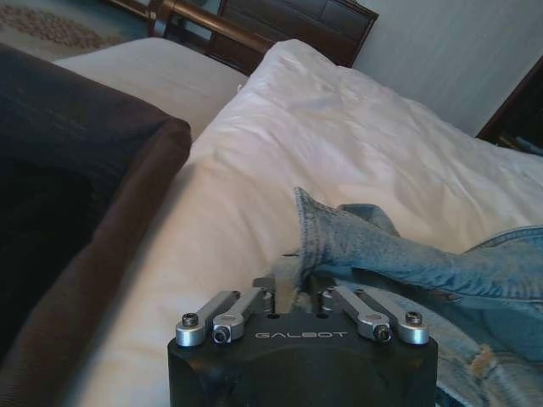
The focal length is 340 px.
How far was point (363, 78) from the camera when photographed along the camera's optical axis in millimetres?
1255

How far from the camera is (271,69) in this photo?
2.644 feet

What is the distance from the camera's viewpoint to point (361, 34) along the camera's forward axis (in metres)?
2.601

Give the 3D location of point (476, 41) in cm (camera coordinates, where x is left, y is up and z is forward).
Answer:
(-183.7, 150.0, 299.0)

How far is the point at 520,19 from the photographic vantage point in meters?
2.882

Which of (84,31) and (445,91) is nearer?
(84,31)

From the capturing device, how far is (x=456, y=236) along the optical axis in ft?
1.629

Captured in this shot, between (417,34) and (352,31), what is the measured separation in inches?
32.23

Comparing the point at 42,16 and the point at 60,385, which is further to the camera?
the point at 42,16

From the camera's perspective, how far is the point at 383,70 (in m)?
3.187

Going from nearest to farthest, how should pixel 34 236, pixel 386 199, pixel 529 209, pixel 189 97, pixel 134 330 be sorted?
pixel 134 330 → pixel 34 236 → pixel 386 199 → pixel 529 209 → pixel 189 97

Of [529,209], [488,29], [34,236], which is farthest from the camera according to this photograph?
[488,29]

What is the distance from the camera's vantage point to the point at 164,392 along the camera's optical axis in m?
0.149

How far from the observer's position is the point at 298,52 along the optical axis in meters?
1.127

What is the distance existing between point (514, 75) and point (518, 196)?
305.8 centimetres

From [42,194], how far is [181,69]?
0.885m

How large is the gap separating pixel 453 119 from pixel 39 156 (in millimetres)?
3765

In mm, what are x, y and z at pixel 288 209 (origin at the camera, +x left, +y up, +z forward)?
(-15, -2, 331)

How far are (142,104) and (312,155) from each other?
0.240m

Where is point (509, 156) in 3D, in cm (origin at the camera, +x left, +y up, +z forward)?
(-100.6, 21.7, 140.9)

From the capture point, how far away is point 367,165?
53.1 cm

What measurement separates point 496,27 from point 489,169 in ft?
9.005

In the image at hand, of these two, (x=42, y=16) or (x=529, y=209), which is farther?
(x=42, y=16)
